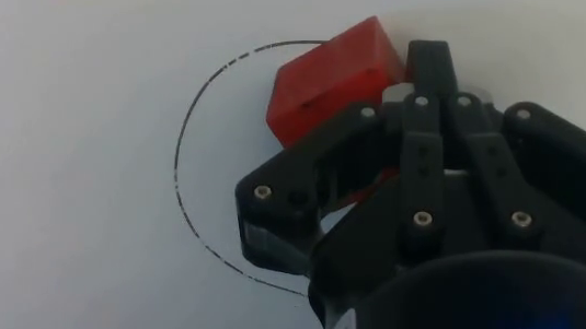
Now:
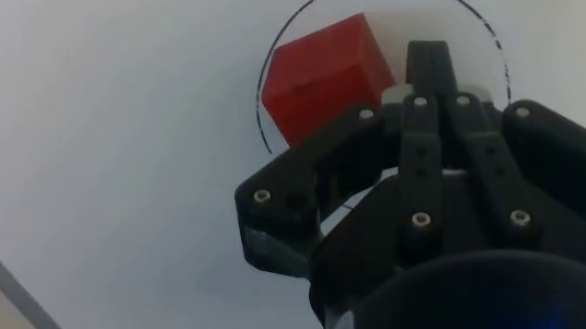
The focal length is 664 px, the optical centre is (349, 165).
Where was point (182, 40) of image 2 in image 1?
[86, 122]
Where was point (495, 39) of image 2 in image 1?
hidden
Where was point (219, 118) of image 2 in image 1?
[137, 203]
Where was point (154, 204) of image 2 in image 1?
[77, 303]
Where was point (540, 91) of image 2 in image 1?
hidden
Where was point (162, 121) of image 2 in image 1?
[75, 211]
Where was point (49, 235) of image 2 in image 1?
out of view
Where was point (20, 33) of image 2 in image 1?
out of view
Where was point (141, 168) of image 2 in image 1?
[58, 264]
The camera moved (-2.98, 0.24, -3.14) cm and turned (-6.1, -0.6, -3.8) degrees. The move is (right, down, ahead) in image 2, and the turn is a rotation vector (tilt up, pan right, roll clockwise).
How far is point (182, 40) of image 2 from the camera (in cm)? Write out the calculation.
Same point in image 1: (86, 122)
Lens distortion: small
Without the rotation = (86, 122) rotated by (6.1, 0.6, 3.8) degrees = (96, 33)
Shift in x = 96 - 182 = -86 px
Pixels from centre = 96 - 349 = -253 px
Depth = (focal length * move right - pixels from centre * move ahead) / shift = (664 * (-2.98) - (-253) * (-3.14)) / (-86) = (-1978.72 - 794.42) / (-86) = -2773.14 / (-86) = 32.2 cm
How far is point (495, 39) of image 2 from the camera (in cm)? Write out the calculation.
Same point in image 1: hidden, so can't triangulate
Depth ~ 32.1 cm
